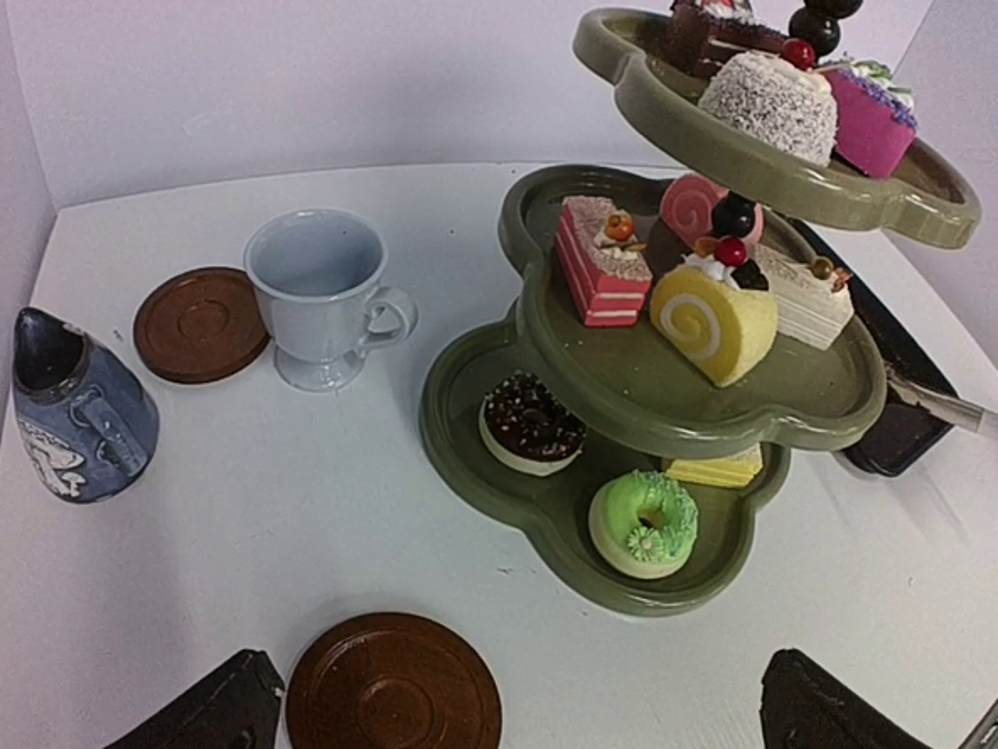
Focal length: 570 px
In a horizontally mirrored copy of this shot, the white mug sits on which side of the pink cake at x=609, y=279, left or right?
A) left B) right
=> B
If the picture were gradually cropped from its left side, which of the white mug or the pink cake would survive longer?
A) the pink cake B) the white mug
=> A
